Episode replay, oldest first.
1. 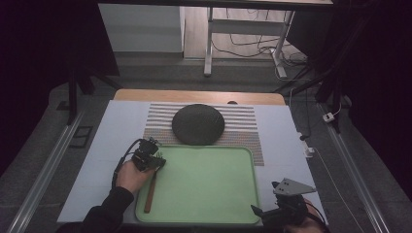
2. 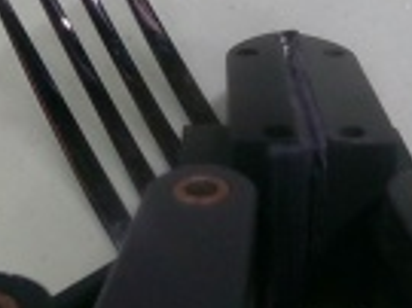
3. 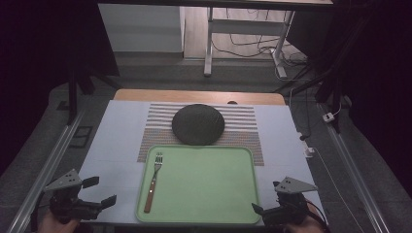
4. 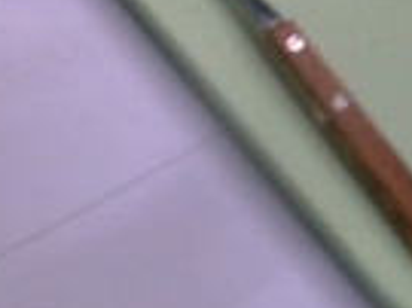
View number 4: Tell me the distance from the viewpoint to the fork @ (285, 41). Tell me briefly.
It's roughly 9.4in from the lens.
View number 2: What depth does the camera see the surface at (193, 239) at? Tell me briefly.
Looks like 2.7in.
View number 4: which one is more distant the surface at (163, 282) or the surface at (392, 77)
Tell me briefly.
Farther: the surface at (392, 77)
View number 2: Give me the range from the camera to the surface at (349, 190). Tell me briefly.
The surface at (349, 190) sits about 3.2in away.
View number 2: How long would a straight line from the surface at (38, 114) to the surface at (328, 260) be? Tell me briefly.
They're about 1.9in apart.
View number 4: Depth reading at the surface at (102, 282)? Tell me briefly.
About 7.5in from the camera.
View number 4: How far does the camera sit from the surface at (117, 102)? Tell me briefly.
Looks like 8.9in.
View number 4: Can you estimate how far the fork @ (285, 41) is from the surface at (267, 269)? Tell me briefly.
Roughly 3.4in in a straight line.
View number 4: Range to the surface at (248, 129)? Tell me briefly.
It's 8.7in away.
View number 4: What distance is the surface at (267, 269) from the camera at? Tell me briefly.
About 8.0in.
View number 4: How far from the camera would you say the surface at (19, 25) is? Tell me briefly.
Its depth is about 9.2in.
